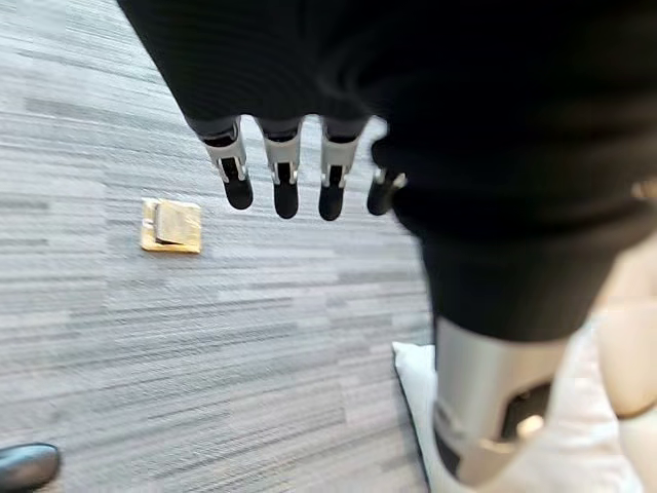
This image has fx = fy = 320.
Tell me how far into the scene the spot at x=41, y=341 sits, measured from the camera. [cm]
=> 47.9 cm
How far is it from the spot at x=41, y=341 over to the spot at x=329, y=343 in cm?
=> 48.4 cm
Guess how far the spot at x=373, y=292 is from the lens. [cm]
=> 79.8 cm
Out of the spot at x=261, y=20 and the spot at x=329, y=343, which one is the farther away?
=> the spot at x=329, y=343
